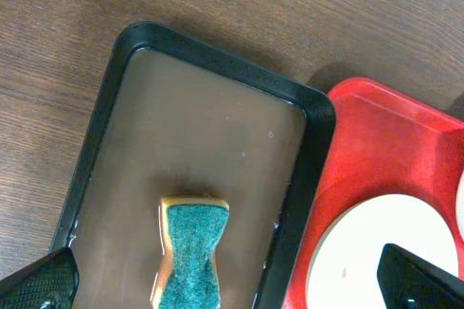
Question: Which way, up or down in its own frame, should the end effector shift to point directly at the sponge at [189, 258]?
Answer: down

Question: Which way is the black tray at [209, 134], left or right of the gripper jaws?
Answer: left

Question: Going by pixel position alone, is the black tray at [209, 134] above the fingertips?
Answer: yes

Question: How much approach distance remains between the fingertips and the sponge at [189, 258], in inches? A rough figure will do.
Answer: 4

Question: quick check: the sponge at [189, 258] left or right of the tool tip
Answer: left

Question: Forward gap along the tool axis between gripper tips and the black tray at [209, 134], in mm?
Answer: 182

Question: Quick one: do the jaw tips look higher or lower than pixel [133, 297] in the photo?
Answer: higher

